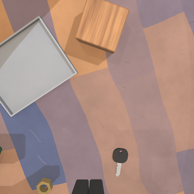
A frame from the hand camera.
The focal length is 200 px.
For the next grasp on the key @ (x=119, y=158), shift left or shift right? Right for the key @ (x=119, y=158).
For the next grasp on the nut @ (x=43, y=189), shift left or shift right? Left for the nut @ (x=43, y=189).
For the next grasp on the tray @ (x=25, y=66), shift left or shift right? Left for the tray @ (x=25, y=66).
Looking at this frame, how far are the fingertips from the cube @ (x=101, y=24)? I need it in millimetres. 159 millimetres.
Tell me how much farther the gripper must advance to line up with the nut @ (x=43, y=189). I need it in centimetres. It's 12.8 centimetres.
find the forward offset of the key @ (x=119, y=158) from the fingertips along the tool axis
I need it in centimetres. Roughly 12.8 centimetres.
